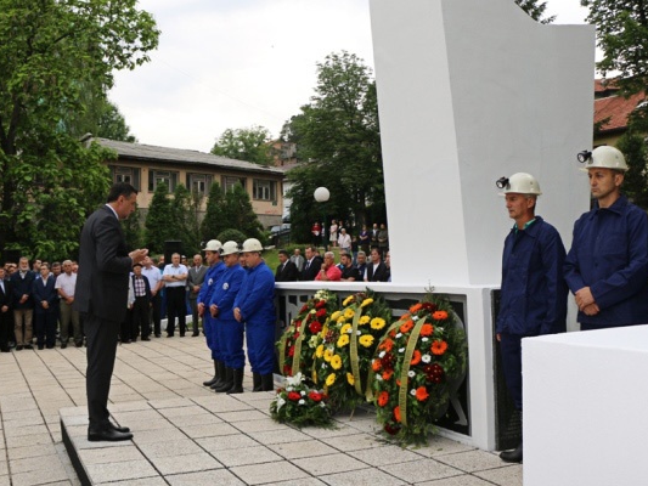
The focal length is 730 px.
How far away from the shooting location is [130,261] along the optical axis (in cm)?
523

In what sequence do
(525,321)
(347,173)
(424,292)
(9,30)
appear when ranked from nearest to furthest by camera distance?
(525,321) → (424,292) → (9,30) → (347,173)

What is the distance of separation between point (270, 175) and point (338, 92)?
10253 millimetres

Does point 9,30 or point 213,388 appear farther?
point 9,30

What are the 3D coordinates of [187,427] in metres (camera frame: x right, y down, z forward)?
(-1.06, 1.43, 5.63)

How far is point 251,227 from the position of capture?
134 feet

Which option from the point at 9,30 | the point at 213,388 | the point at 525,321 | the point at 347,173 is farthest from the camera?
the point at 347,173

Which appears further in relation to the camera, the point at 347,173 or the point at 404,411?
the point at 347,173

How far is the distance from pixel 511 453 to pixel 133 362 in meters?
8.54

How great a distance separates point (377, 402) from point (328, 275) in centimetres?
785

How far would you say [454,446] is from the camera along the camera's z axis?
497 centimetres

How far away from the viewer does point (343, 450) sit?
4905 mm

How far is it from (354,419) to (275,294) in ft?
8.69

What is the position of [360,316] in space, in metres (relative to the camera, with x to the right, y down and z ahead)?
(0.29, 0.59, 5.78)

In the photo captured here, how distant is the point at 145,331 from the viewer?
15.7 meters

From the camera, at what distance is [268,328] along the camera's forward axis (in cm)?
807

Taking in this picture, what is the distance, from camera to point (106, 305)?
17.1ft

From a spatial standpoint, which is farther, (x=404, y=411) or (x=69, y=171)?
(x=69, y=171)

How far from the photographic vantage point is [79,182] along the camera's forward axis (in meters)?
21.4

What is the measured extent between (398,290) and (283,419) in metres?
1.37

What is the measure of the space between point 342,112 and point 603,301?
40.9 metres

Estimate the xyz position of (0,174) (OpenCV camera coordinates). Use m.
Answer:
(-8.96, -1.90, 19.94)

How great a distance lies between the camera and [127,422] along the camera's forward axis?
5.86m
